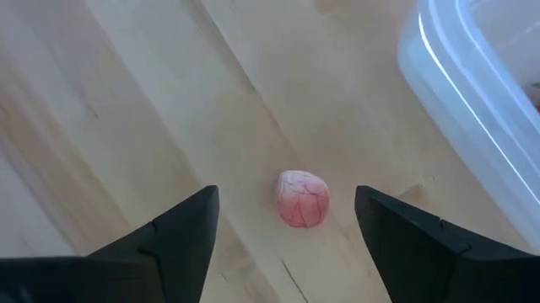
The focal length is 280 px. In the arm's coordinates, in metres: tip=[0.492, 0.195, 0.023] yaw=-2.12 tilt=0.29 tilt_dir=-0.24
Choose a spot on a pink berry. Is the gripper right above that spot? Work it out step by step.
Pink berry: pixel (301, 200)
Going straight down, the gripper lands at: (295, 196)
Gap right in the image ≈ 0.002 m
Gap up in the image ≈ -0.002 m
Image right, in the arm's axes = (cos(yaw), sin(yaw)) = (cos(-2.12), sin(-2.12)) = (-0.522, -0.853)
Image up, in the arm's axes = (-sin(yaw), cos(yaw)) = (0.853, -0.522)
Move = gap right × image right + gap up × image up = 0.002 × (-0.522, -0.853) + (-0.002) × (0.853, -0.522) = (-0.003, -0.001) m
Target = tip + move = (0.492, 0.195) + (-0.003, -0.001) = (0.489, 0.194) m
Distance to move = √((-0.003)² + (-0.001)²) = 0.003 m
Lined up (within 0.02 m)? 0.003 < 0.02, so yes
